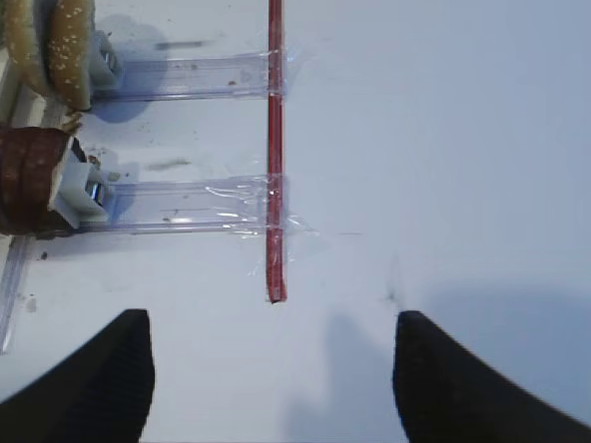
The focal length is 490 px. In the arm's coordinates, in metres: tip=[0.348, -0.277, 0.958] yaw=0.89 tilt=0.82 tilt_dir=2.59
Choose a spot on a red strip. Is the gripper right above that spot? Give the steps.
Red strip: at (277, 290)
Spot straight below the gripper: (310, 398)
Offset right in the image ≈ -0.018 m
Offset up in the image ≈ 0.061 m
Image right, in the arm's axes = (cos(yaw), sin(yaw)) = (cos(0.89), sin(0.89)) = (0.629, 0.777)
Image up, in the arm's axes = (-sin(yaw), cos(yaw)) = (-0.777, 0.629)
Move = offset right * image right + offset up * image up = -0.018 * (0.629, 0.777) + 0.061 * (-0.777, 0.629) = (-0.059, 0.024) m
Goal = tip + move = (0.348, -0.277) + (-0.059, 0.024) = (0.289, -0.253) m
Length of the move = sqrt((-0.059)^2 + 0.024^2) = 0.064 m
Lined up (within 0.02 m)? 0.064 >= 0.02, so no
